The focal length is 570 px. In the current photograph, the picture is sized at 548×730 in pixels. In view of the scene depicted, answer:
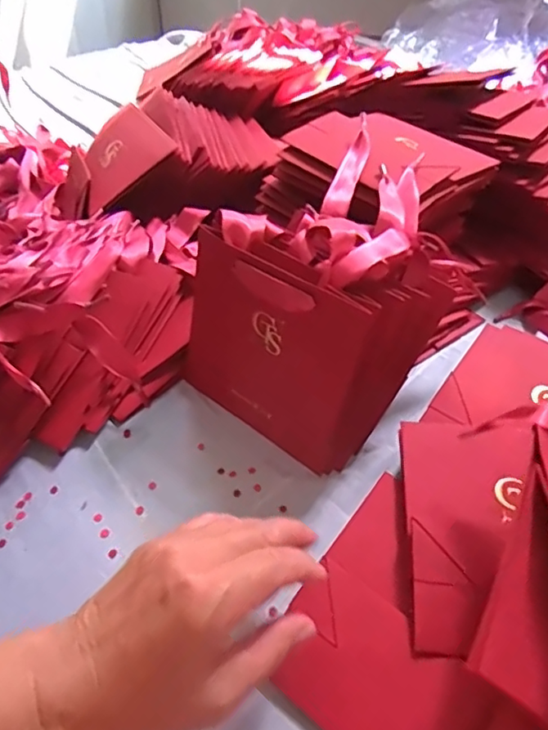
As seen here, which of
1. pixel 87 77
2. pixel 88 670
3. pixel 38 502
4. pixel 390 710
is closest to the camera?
pixel 88 670

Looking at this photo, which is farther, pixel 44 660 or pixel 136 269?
pixel 136 269

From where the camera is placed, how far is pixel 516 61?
1.024 meters

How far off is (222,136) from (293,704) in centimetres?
50.9

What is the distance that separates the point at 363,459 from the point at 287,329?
11.6 centimetres

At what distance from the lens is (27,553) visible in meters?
0.364

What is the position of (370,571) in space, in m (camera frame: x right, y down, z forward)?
(0.056, 0.120, 0.334)

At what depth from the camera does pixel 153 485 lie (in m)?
0.396

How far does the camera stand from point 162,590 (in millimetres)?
239

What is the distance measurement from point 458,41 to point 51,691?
3.903ft

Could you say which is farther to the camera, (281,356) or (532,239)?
(532,239)

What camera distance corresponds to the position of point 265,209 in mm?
554

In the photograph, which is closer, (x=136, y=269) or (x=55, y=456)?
(x=55, y=456)

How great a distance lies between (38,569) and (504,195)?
0.499 metres

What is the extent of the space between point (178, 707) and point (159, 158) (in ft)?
1.449

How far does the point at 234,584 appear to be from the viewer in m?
0.244

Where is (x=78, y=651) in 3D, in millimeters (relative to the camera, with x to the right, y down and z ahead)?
(-82, 120, 242)

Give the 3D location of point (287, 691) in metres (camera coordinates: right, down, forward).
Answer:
(0.007, 0.173, 0.306)

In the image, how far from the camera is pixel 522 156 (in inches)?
20.46

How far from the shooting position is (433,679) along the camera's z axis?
0.975ft

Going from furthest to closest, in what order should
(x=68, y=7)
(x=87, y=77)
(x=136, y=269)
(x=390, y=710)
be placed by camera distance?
(x=68, y=7), (x=87, y=77), (x=136, y=269), (x=390, y=710)

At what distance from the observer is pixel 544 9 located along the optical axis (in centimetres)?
102.8

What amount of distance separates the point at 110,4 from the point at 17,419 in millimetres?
1831
